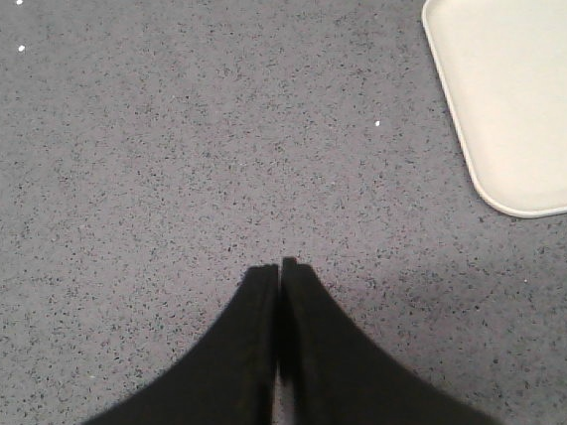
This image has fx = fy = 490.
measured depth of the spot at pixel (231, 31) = 18 in
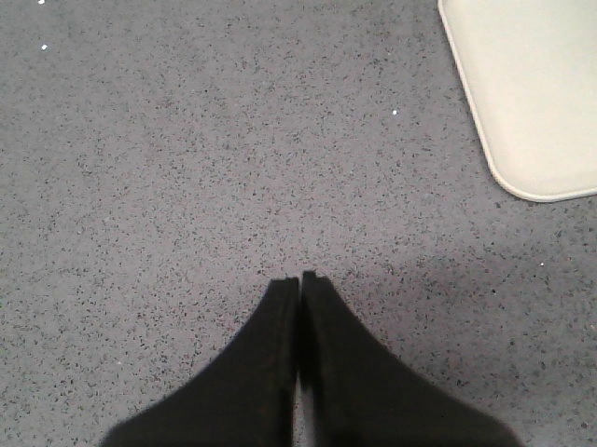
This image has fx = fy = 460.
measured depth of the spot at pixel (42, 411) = 13 in
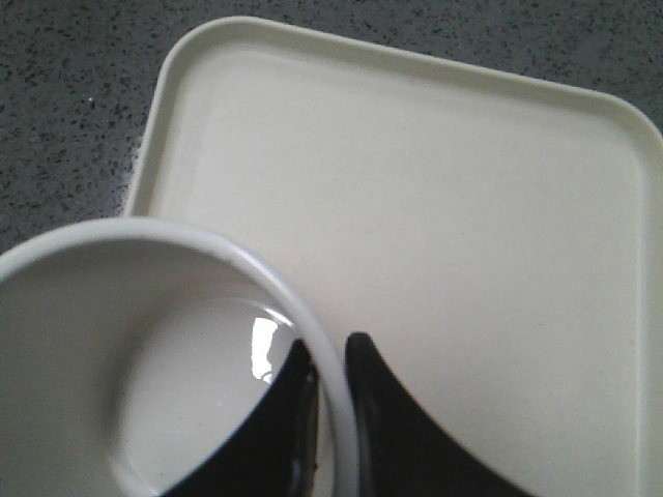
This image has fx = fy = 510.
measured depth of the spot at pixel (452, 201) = 9 in
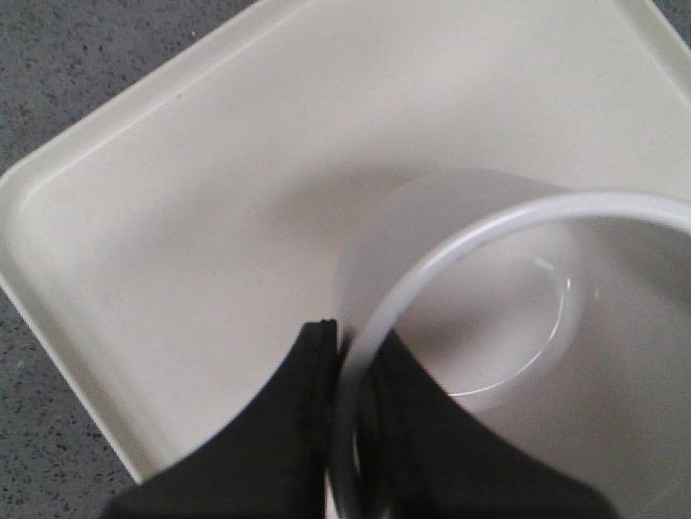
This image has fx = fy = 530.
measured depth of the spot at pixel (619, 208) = 4 in
